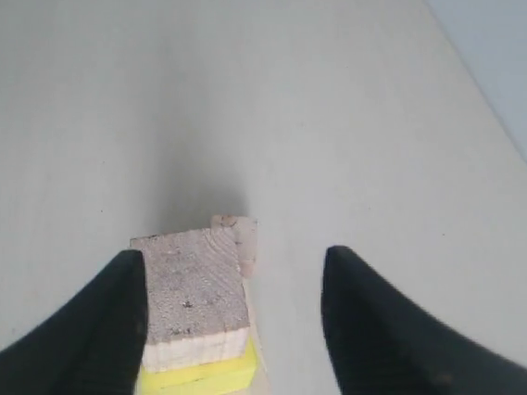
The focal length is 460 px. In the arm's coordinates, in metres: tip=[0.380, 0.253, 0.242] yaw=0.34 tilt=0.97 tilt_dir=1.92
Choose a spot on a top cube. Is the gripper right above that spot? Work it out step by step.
Top cube: pixel (192, 298)
Where the gripper would land: (225, 374)
Offset right in the image: about -0.016 m
Offset up in the image: about 0.021 m
Image right, in the arm's axes = (cos(yaw), sin(yaw)) = (cos(0.34), sin(0.34)) = (0.943, 0.333)
Image up, in the arm's axes = (-sin(yaw), cos(yaw)) = (-0.333, 0.943)
Move = offset right * image right + offset up * image up = -0.016 * (0.943, 0.333) + 0.021 * (-0.333, 0.943) = (-0.022, 0.014) m
Target = tip + move = (0.380, 0.253) + (-0.022, 0.014) = (0.358, 0.267) m
Distance to move = sqrt((-0.022)^2 + 0.014^2) = 0.026 m
Lined up (within 0.02 m)? 0.026 >= 0.02, so no
